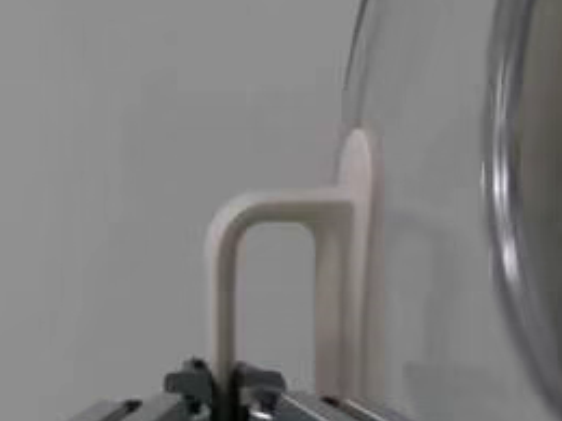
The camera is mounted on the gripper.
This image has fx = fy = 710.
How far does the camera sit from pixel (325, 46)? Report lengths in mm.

531

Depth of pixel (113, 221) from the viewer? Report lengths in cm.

52.4

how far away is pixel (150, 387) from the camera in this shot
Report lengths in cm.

53.9

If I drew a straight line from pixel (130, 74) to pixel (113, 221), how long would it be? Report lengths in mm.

110

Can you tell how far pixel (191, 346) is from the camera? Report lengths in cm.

54.0

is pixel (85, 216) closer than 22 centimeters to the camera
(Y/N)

N

